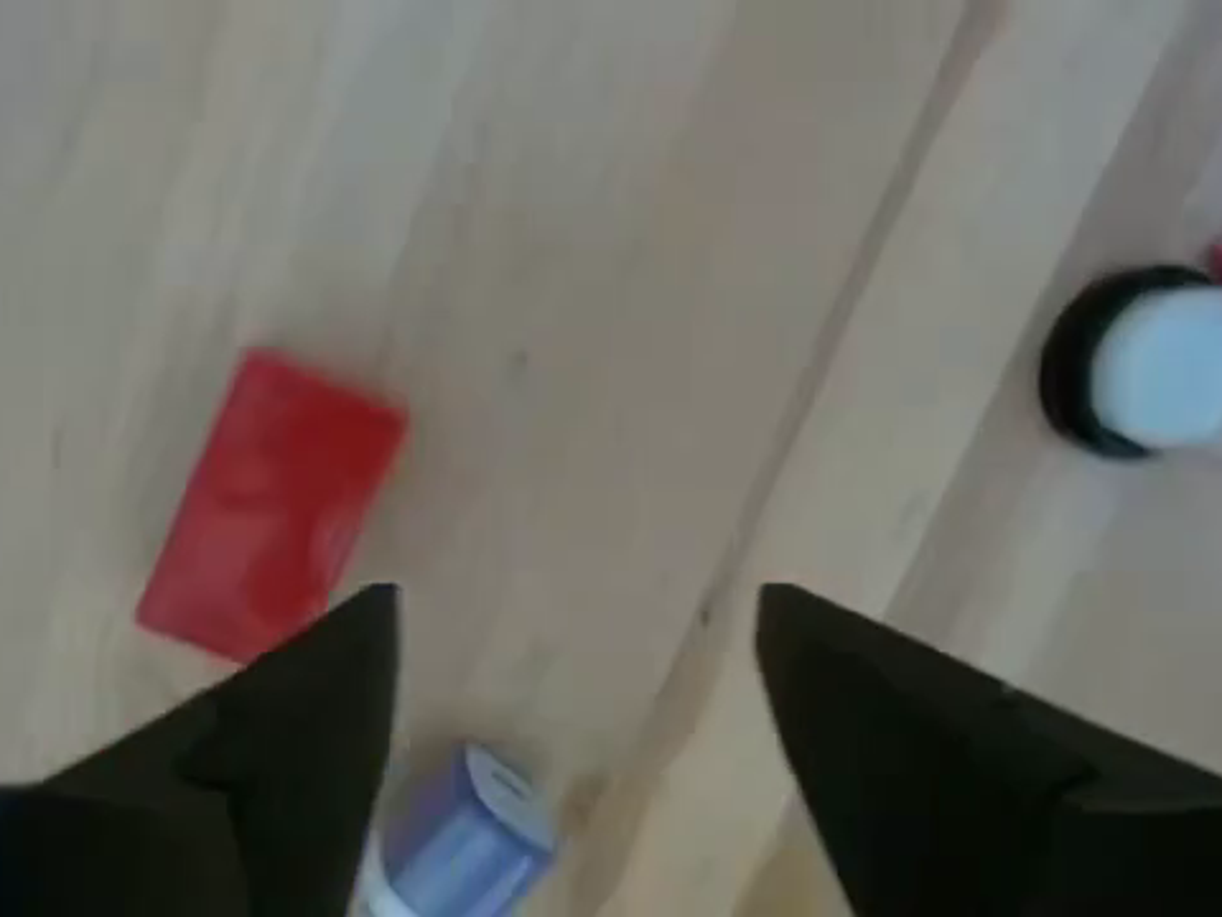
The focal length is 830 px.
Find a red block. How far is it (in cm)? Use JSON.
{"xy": [273, 500], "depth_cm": 15.8}
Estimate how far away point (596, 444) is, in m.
0.182
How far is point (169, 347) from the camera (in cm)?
16.6
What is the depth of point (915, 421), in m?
0.190
